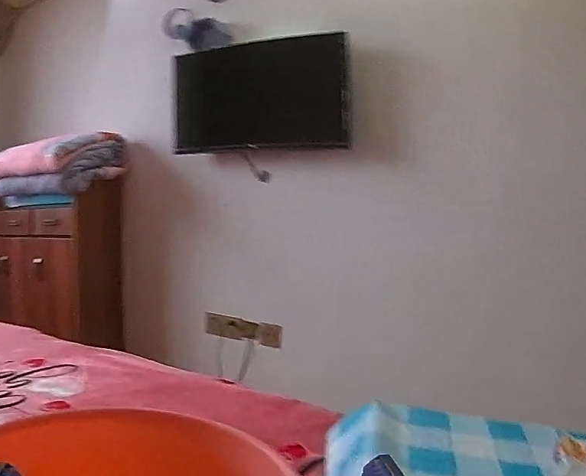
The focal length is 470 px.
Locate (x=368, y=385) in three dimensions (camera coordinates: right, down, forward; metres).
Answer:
(0.295, 0.535, 1.688)

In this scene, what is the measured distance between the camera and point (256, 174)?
6.005ft

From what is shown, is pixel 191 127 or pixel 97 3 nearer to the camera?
pixel 191 127

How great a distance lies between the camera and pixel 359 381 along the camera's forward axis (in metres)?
1.705

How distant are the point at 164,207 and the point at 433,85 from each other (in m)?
1.231

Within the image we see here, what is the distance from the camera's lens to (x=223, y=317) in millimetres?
1926

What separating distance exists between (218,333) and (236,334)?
9.0cm

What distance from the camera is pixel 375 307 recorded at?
1.677 metres

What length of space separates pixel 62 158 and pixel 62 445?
172.3cm

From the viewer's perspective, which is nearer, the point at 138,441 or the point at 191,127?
the point at 138,441

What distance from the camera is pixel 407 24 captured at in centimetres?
156.8

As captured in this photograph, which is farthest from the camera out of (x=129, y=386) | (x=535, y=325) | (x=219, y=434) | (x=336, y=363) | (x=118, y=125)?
(x=118, y=125)

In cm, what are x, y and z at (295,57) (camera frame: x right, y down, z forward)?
(3.5, -66.0, 163.4)

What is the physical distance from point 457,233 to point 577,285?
0.469m

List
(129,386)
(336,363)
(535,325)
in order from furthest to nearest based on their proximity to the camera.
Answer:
(336,363)
(535,325)
(129,386)

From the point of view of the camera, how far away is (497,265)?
4.922 feet

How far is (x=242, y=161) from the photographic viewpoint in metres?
1.855

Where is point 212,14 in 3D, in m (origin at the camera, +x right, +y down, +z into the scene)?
(-0.294, -0.985, 1.868)

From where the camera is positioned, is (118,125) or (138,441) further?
(118,125)

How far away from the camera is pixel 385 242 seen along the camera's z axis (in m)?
1.652

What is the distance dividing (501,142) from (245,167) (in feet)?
3.186

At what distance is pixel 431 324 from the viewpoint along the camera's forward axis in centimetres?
159.5

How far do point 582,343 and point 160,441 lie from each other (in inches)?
62.31
